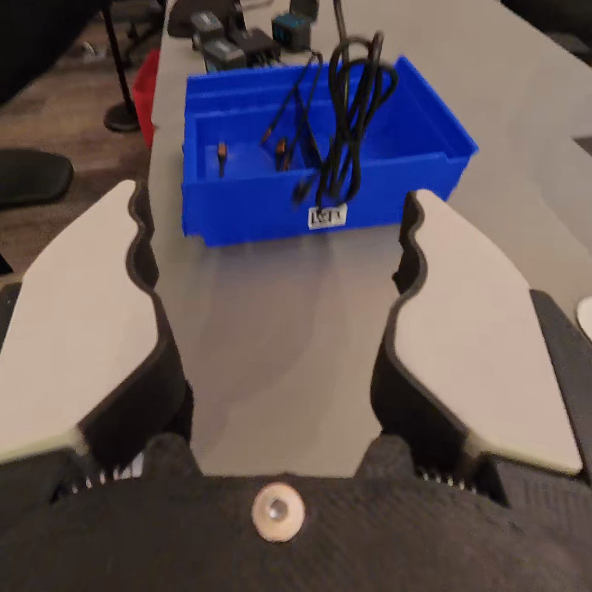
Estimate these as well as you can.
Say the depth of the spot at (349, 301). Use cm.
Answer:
42.4 cm from the camera.
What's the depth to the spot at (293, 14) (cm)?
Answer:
I'd estimate 74.6 cm.
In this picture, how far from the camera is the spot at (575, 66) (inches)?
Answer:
It's about 27.5 in away.
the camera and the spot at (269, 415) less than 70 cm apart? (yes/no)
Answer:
yes
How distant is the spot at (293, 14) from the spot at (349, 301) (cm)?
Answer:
About 64.0 cm apart.
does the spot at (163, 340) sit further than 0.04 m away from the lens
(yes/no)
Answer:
yes
